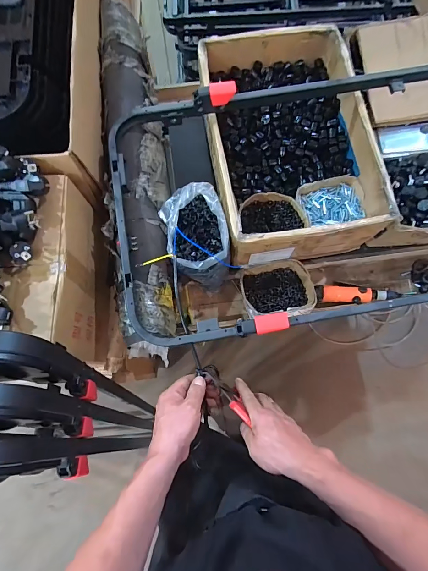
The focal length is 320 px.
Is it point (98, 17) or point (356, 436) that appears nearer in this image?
point (98, 17)

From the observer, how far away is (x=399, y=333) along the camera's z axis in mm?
1505

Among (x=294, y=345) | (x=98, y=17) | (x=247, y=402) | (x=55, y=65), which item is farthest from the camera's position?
(x=294, y=345)

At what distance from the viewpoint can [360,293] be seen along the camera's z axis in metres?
0.78

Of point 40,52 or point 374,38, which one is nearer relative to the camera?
point 40,52

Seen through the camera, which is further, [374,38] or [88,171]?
[374,38]

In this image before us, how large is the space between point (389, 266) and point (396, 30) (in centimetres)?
60.9

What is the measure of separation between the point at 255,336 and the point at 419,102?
980 mm

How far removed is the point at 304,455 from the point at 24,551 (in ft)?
4.80

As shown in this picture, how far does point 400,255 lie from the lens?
83.6 centimetres

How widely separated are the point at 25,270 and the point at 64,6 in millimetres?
564

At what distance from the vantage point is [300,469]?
43.5 centimetres

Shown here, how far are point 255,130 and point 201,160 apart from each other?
0.615 ft

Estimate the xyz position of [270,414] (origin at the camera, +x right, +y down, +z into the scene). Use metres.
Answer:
(0.090, 0.204, 0.505)

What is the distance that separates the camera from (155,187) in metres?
0.67

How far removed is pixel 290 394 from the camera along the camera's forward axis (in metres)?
1.36

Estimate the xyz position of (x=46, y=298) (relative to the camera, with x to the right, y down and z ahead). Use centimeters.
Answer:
(-28.0, 2.2, 53.1)

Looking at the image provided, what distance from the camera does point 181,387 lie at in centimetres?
53.2

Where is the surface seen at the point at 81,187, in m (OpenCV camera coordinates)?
(-0.269, -0.199, 0.643)

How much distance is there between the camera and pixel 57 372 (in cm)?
52.0

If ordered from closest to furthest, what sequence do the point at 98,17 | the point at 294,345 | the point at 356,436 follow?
the point at 98,17 < the point at 356,436 < the point at 294,345

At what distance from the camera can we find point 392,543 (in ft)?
1.19

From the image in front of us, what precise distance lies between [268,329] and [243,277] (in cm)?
28.0
